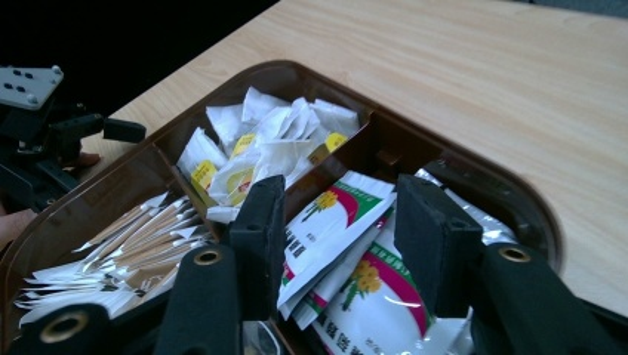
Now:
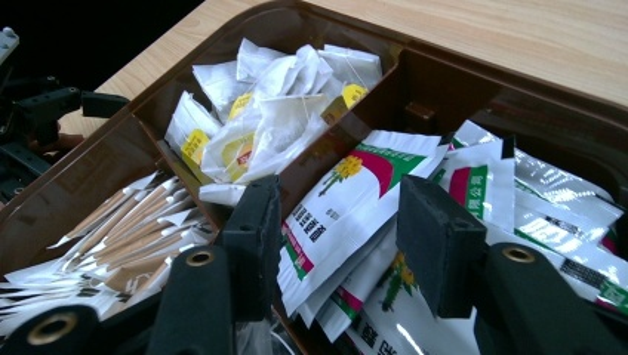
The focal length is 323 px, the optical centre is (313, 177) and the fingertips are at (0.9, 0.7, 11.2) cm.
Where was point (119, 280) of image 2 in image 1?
[136, 279]
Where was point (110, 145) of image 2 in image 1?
[129, 167]
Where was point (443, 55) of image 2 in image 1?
[401, 120]
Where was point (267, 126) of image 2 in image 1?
[264, 162]
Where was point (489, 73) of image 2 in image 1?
[433, 138]
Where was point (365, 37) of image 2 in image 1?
[346, 97]
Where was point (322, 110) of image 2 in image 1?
[309, 153]
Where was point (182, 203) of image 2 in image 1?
[190, 220]
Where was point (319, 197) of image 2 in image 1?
[302, 222]
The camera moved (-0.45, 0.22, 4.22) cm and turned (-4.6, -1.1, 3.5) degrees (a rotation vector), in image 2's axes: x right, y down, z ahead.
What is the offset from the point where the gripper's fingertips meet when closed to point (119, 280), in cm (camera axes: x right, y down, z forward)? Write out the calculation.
Match in image 1: (136, 279)
Lens distortion: small
With the camera's turn undone = (136, 279) rotated by (4.6, 1.1, -3.5) degrees = (153, 260)
Disparity in x = 153 − 119 = 34 px
Pixels from centre = 153 − 313 = -160 px
Depth = (focal length × move right − pixels from centre × move ahead) / disparity = (323 × (-0.45) − (-160) × 4.22) / 34 = (-145.35 − (-675.2)) / 34 = 529.85 / 34 = 15.6 cm
Right of the camera = (x − centre x) × depth / focal length = (119 − 313) × 15.6 / 323 = -9.4 cm
Down from the camera = (y − centre y) × depth / focal length = (280 − 177) × 15.6 / 323 = 5.0 cm
Offset = (right, down, depth) − fingertips = (-9.4, 5.0, 15.6) − (0.9, 0.7, 11.2) = (-10.3, 4.3, 4.4) cm
If I closed now, would that point be between the fingertips? no
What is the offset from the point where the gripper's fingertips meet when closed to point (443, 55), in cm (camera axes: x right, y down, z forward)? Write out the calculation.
Match in image 1: (401, 120)
Lens distortion: small
With the camera's turn undone = (401, 120) rotated by (4.6, 1.1, -3.5) degrees = (405, 87)
Disparity in x = 405 − 443 = -38 px
Pixels from centre = 405 − 313 = 92 px
Depth = (focal length × move right − pixels from centre × move ahead) / disparity = (323 × (-0.45) − 92 × 4.22) / (-38) = (-145.35 − 388.24) / (-38) = -533.59 / (-38) = 14.0 cm
Right of the camera = (x − centre x) × depth / focal length = (443 − 313) × 14.0 / 323 = 5.6 cm
Down from the camera = (y − centre y) × depth / focal length = (55 − 177) × 14.0 / 323 = -5.3 cm
Offset = (right, down, depth) − fingertips = (5.6, -5.3, 14.0) − (0.9, 0.7, 11.2) = (4.7, -6.0, 2.8) cm
If I closed now, would that point be between the fingertips? no
